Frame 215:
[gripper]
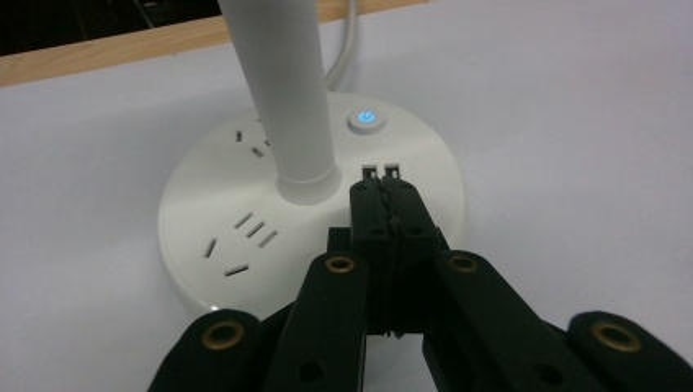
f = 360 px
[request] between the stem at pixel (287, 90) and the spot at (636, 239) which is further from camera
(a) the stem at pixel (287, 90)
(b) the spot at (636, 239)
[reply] (b)
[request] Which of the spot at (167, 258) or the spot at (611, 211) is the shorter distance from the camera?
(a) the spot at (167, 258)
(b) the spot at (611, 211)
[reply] (a)
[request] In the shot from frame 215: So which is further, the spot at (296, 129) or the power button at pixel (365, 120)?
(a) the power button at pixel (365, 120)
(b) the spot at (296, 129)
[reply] (a)
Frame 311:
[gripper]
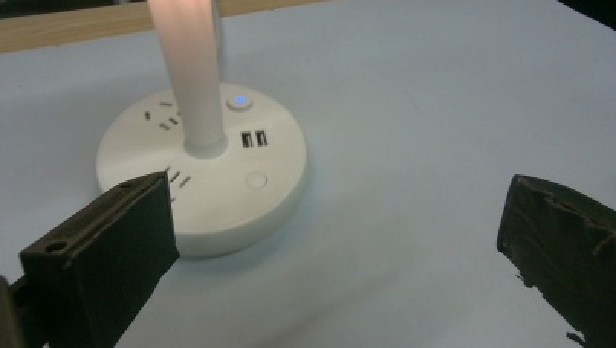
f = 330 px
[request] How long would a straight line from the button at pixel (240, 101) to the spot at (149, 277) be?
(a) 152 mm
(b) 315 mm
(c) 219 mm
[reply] (a)
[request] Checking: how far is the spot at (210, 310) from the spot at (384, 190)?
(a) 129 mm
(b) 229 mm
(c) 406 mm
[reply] (a)
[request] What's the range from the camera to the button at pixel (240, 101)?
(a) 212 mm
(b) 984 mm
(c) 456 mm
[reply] (a)
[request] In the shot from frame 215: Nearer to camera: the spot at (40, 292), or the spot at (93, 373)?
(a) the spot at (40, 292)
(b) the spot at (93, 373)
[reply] (b)
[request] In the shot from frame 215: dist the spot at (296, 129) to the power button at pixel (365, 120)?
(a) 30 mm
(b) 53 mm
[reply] (b)
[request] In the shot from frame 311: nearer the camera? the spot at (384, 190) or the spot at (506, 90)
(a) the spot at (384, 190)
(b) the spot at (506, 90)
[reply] (a)
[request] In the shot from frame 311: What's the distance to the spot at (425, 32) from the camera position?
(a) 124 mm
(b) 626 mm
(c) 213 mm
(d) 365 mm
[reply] (d)
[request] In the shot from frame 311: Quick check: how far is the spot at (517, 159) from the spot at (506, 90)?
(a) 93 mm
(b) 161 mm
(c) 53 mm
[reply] (a)
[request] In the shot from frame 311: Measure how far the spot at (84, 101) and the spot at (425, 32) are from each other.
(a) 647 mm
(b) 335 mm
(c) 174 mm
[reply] (b)
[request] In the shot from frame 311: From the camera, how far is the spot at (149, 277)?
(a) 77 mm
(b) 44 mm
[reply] (a)
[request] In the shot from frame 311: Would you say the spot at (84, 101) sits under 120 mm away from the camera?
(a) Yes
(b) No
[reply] (b)
